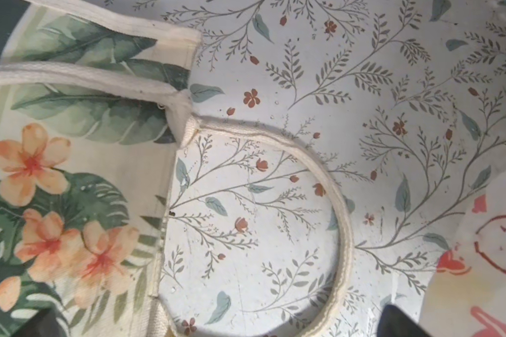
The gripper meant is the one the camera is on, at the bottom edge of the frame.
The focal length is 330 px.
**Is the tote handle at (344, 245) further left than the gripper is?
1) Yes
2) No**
2) No

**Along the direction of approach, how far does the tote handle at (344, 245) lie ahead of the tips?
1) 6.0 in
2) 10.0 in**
1) 6.0 in

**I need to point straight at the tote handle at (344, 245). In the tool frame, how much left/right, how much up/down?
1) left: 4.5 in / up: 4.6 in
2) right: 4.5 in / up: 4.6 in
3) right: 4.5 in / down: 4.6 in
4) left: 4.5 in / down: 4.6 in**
3) right: 4.5 in / down: 4.6 in

